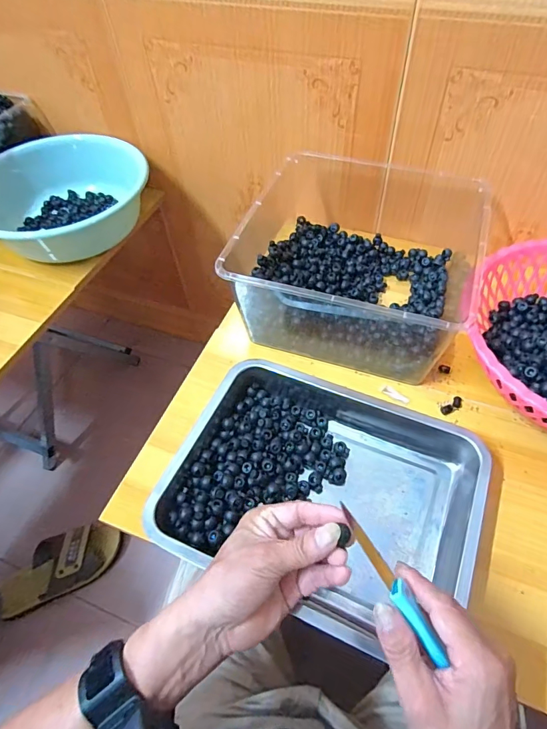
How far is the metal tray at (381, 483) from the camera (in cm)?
46.8
